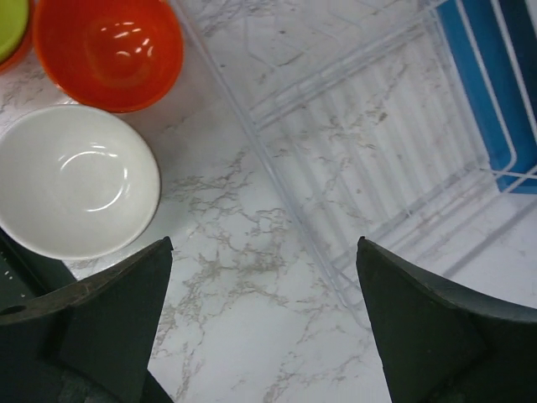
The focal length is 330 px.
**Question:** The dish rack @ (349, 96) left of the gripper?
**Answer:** No.

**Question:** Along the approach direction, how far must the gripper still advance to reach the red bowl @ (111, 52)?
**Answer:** 21.1 centimetres.

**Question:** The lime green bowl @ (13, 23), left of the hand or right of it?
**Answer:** Left.

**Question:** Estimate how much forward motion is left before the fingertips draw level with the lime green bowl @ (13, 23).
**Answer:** 17.3 centimetres.

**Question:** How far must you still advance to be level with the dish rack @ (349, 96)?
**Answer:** 26.3 centimetres.

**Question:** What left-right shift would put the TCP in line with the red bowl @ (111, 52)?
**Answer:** 13.6 centimetres left.

